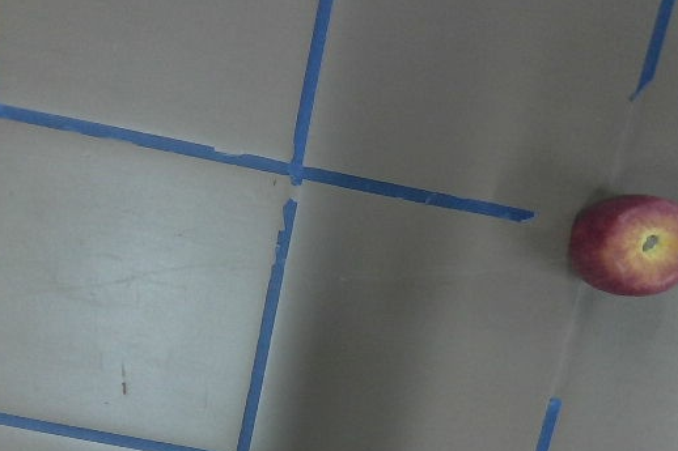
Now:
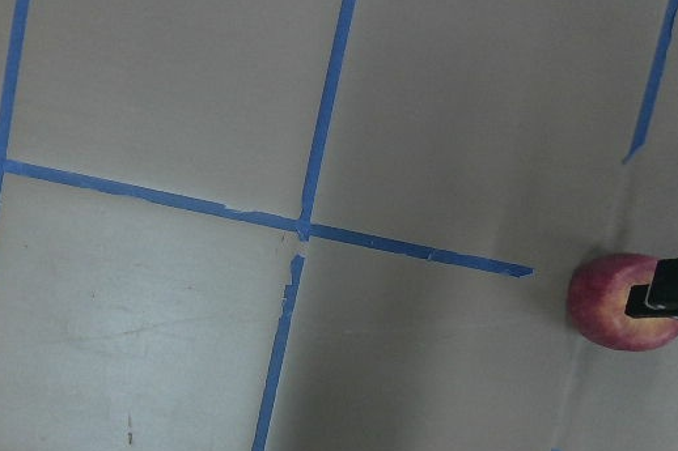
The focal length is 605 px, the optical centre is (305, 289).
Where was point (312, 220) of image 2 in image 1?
[304, 163]
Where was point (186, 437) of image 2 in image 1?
[180, 386]
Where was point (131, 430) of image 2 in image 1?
[125, 380]
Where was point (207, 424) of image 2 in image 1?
[201, 373]
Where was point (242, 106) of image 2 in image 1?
[231, 42]
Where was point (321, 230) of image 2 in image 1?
[314, 173]
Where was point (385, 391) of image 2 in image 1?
[381, 339]
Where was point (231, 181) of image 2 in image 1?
[220, 122]
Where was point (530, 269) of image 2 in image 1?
[532, 213]
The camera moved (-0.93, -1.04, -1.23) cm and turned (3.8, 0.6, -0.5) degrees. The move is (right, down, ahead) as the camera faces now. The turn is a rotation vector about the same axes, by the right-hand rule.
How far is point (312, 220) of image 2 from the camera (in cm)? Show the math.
Match in image 1: (304, 163)
Lens distortion: small
With the camera's turn undone = (304, 163) rotated by (-3.8, -0.6, 0.5) degrees = (299, 204)
Parallax in y = 204 - 220 = -16 px
Pixels from centre = 204 - 289 = -85 px
Depth = (focal length * move down - pixels from centre * move ahead) / parallax = (605 * (-1.04) - (-85) * (-1.23)) / (-16) = (-629.2 - 104.55) / (-16) = -733.75 / (-16) = 45.9 cm
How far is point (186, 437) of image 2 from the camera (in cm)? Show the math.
Match in image 1: (180, 386)
Lens distortion: small
With the camera's turn undone = (180, 386) rotated by (-3.8, -0.6, 0.5) degrees = (171, 427)
Parallax in x = 171 - 186 = -15 px
Pixels from centre = 171 - 305 = -134 px
Depth = (focal length * move right - pixels from centre * move ahead) / parallax = (605 * (-0.93) - (-134) * (-1.23)) / (-15) = (-562.65 - 164.82) / (-15) = -727.47 / (-15) = 48.5 cm
